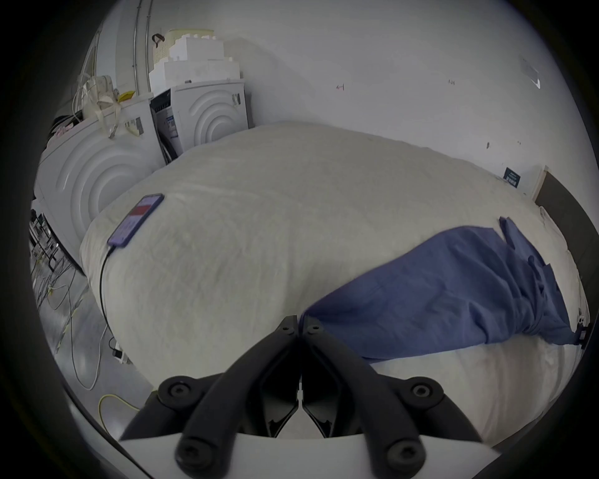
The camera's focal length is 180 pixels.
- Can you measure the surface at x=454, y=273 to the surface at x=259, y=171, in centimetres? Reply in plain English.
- The surface at x=454, y=273 and the surface at x=259, y=171 sit about 41.4 centimetres from each other.
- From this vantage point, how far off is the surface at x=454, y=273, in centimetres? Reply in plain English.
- From the lens, the surface at x=454, y=273 is about 17.5 centimetres away.
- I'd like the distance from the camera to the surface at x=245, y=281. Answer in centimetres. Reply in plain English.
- From the viewpoint of this photo, the surface at x=245, y=281 is 18.7 centimetres away.
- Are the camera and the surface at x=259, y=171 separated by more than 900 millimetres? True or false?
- False.
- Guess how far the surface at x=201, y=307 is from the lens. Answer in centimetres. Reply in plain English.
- The surface at x=201, y=307 has a depth from the camera of 16.3 centimetres.
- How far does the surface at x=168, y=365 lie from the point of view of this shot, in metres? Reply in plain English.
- The camera is separated from the surface at x=168, y=365 by 0.115 metres.
